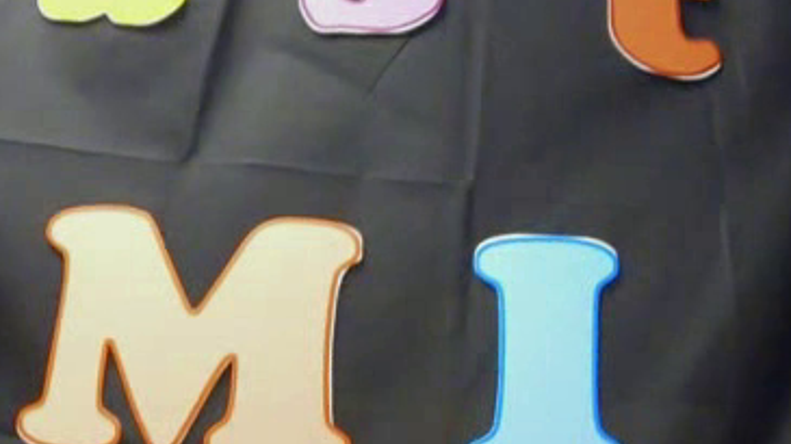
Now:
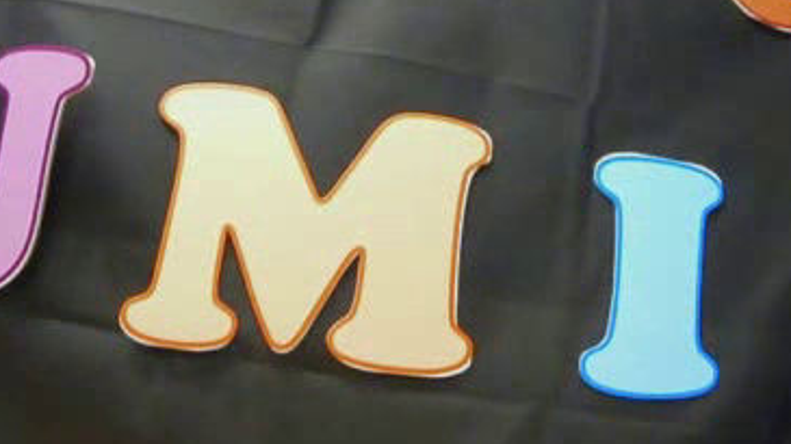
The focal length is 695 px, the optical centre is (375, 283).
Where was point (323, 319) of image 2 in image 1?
[200, 424]
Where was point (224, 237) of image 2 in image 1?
[105, 349]
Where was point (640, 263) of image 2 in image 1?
[526, 347]
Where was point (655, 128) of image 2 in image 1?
[542, 204]
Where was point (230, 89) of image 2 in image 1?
[110, 211]
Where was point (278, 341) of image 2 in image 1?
out of view
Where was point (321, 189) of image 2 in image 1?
[193, 300]
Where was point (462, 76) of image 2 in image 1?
[333, 176]
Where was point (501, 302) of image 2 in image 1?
[380, 398]
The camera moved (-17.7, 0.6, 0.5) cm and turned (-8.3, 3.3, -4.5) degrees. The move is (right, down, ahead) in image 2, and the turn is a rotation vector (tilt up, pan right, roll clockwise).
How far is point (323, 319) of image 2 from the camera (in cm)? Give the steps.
Same point in image 1: (200, 424)
Lens distortion: too large to triangulate
Estimated depth ~ 68.7 cm
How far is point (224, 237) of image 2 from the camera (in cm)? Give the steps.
Same point in image 1: (105, 349)
Lens distortion: too large to triangulate
Estimated depth ~ 68.0 cm
